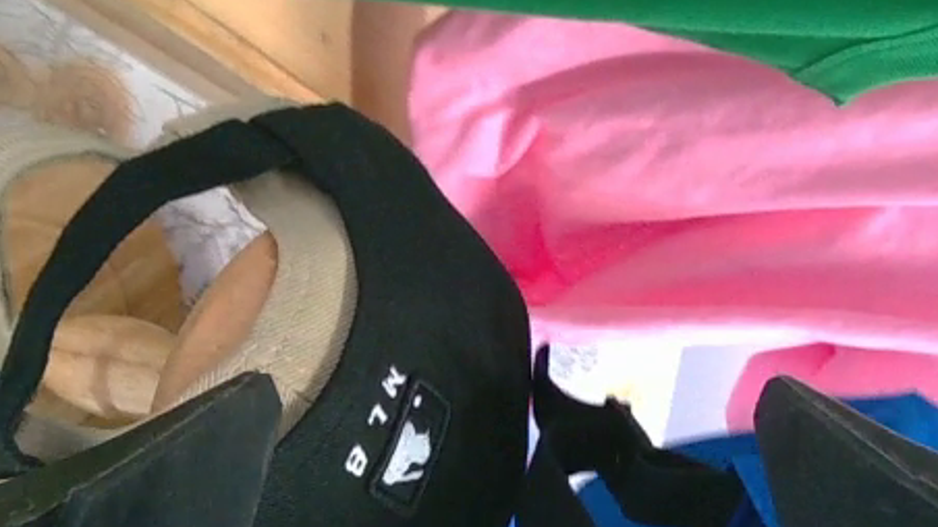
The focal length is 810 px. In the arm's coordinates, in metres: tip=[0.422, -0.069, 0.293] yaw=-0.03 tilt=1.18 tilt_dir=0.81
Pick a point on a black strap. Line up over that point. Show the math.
Black strap: at (233, 150)
Spot straight below the gripper: (320, 345)
Gap right in the picture ≈ 0.003 m
Gap up in the picture ≈ 0.043 m
Picture right, in the arm's axes = (cos(yaw), sin(yaw)) = (cos(-0.03), sin(-0.03)) = (1.000, -0.030)
Picture up, in the arm's axes = (-sin(yaw), cos(yaw)) = (0.030, 1.000)
Move = gap right · picture right + gap up · picture up = 0.003 · (1.000, -0.030) + 0.043 · (0.030, 1.000) = (0.004, 0.043) m
New position = tip + move = (0.422, -0.069) + (0.004, 0.043) = (0.426, -0.026) m
Length of the move = √(0.004² + 0.043²) = 0.043 m
Already lined up (within 0.02 m)? 0.043 ≥ 0.02, so no
